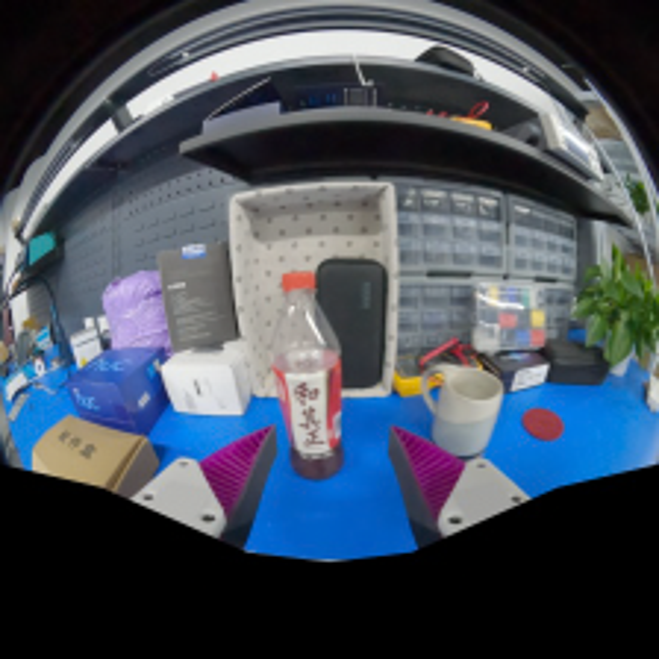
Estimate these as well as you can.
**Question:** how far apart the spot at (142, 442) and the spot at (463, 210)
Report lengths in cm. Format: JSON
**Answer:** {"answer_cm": 67.9}

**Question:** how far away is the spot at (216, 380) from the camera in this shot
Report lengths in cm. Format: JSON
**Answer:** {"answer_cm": 39.8}

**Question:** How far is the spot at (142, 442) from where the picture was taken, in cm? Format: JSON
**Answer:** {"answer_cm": 25.2}

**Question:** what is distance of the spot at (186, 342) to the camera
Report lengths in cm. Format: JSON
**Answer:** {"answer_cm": 45.9}

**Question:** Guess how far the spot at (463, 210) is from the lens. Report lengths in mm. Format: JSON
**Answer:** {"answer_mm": 426}

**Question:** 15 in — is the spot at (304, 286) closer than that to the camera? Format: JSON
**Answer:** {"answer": true}

